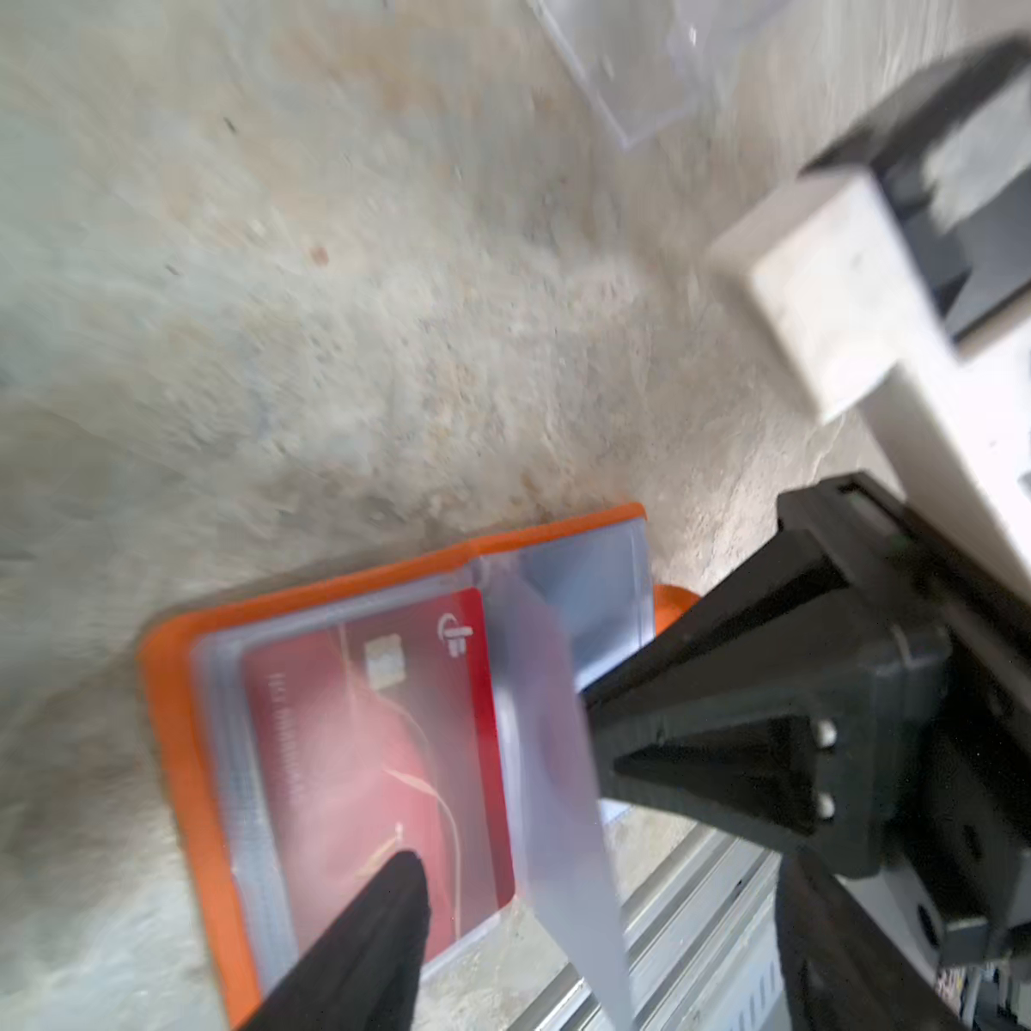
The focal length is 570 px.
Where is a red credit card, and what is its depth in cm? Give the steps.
Pixel: (374, 721)
Opposite edges: (269, 809), (499, 764)
Span in the image = √((499 − 269)² + (809 − 764)²) = 234 px
Actual span ≈ 5.5 cm
Distance = focal length × actual span ÷ span in the image = 570 × 5.5 ÷ 234 = 13.4 cm
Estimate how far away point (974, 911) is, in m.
0.112
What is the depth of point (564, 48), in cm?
17.6
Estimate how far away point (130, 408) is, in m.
0.106
